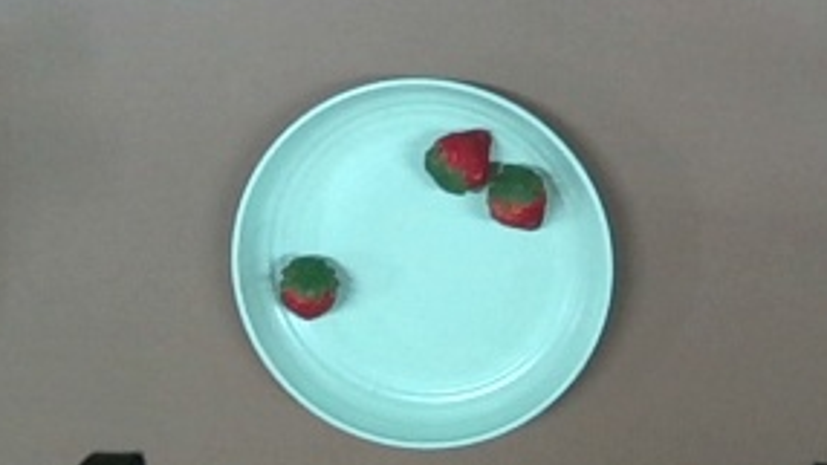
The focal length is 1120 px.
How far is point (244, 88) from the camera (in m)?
0.599
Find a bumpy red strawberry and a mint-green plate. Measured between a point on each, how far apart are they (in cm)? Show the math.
Bumpy red strawberry: pixel (305, 281), depth ~ 58.8 cm
Mint-green plate: pixel (466, 322), depth ~ 60.7 cm
Offset across the image ~ 8.7 cm
Depth offset = 60.7 - 58.8 = 1.9 cm
Total distance = sqrt(offset across the image**2 + depth offset**2) = sqrt(8.7**2 + 1.9**2) = 8.9 cm
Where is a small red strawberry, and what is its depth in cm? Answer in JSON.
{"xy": [461, 166], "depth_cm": 57.4}
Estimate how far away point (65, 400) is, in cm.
62.6
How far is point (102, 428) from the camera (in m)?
0.628
